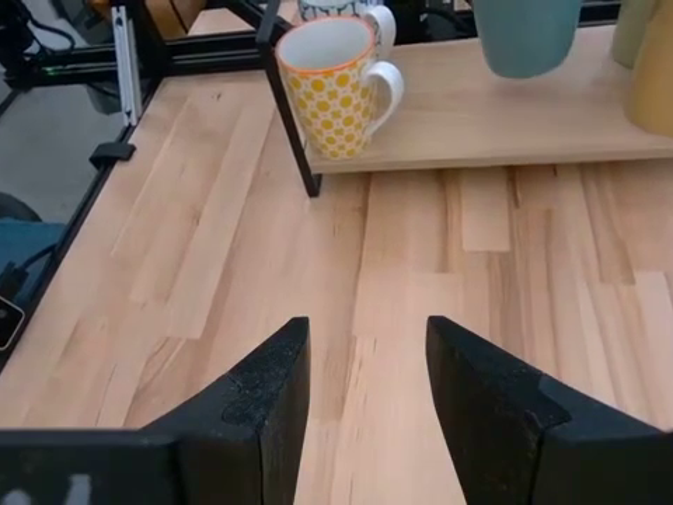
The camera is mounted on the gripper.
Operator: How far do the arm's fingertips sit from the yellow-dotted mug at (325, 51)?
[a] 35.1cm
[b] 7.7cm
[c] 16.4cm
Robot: a
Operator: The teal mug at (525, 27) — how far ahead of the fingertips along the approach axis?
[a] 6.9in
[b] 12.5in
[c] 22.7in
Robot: b
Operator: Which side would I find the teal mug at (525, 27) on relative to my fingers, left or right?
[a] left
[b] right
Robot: b
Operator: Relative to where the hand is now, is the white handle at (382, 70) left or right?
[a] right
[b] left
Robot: a
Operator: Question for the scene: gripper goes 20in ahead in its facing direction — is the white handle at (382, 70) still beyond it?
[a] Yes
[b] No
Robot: b
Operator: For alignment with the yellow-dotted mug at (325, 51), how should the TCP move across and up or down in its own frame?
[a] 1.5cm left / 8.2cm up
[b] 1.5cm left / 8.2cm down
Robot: a
